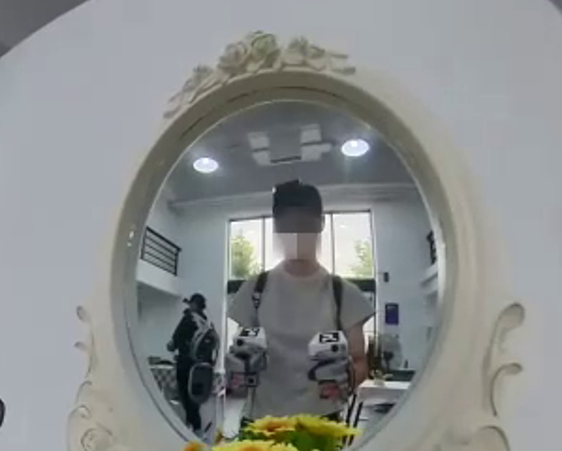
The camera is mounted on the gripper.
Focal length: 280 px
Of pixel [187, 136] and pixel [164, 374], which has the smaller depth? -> pixel [164, 374]
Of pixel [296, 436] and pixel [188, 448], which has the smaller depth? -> pixel [188, 448]
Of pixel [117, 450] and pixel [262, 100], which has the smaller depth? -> pixel [117, 450]
